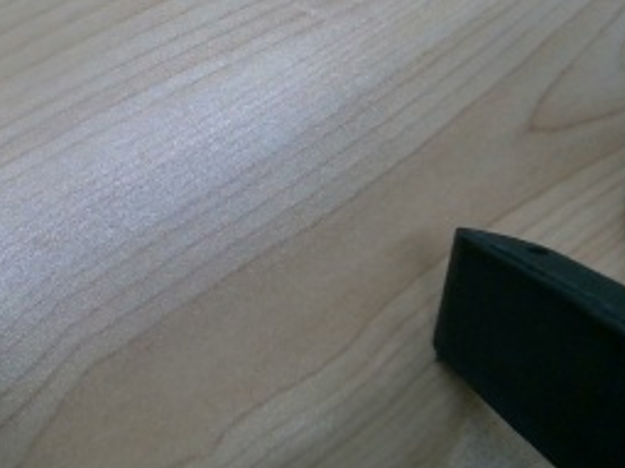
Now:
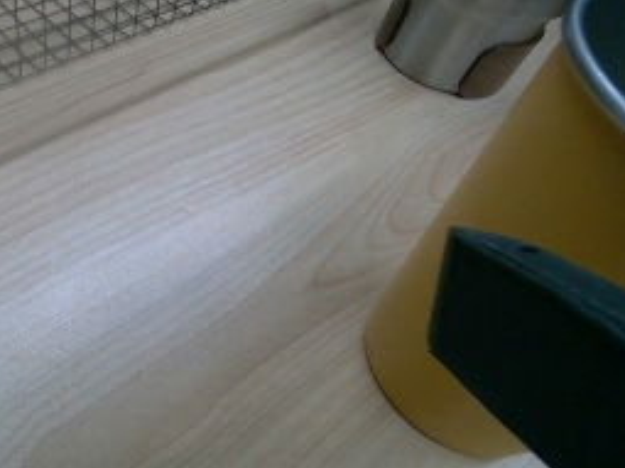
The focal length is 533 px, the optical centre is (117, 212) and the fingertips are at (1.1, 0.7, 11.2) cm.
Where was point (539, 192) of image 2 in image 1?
out of view
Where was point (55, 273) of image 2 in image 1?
[104, 110]
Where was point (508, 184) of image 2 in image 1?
out of view
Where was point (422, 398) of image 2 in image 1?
out of view
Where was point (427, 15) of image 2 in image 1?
out of view
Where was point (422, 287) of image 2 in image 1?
out of view
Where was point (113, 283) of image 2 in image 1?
[198, 125]
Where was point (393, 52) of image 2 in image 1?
out of view
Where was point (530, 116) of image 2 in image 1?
out of view
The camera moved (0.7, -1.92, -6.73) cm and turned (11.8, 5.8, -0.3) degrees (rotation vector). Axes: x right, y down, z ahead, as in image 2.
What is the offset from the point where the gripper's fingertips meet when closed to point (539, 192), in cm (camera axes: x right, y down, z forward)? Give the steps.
Same point in image 1: out of view, so can't triangulate
Estimated depth ≈ 9.9 cm
Right of the camera = (x − centre x) × depth / focal length = (539 − 117) × 9.9 / 533 = 7.8 cm
Down from the camera = (y − centre y) × depth / focal length = (192 − 212) × 9.9 / 533 = -0.4 cm
From the fingertips = (right, down, depth) − fingertips = (7.8, -0.4, 9.9) − (1.1, 0.7, 11.2) = (6.7, -1.1, -1.3) cm
Between the fingers? no
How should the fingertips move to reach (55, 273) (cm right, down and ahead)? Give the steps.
Same point in image 1: (104, 110)
Lens distortion: small
Without the rotation = (104, 110) rotated by (-11.8, -5.8, 0.3) degrees = (50, 221)
Disparity in y = 221 − 273 = -52 px
Pixels from centre = 221 − 212 = 9 px
Depth = (focal length × move down − pixels from centre × move ahead) / disparity = (533 × (-1.92) − 9 × (-6.73)) / (-52) = (-1023.36 − (-60.57)) / (-52) = -962.79 / (-52) = 18.5 cm
Right of the camera = (x − centre x) × depth / focal length = (55 − 117) × 18.5 / 533 = -2.2 cm
Down from the camera = (y − centre y) × depth / focal length = (273 − 212) × 18.5 / 533 = 2.1 cm
From the fingertips = (right, down, depth) − fingertips = (-2.2, 2.1, 18.5) − (1.1, 0.7, 11.2) = (-3.3, 1.4, 7.3) cm
Between the fingers? no
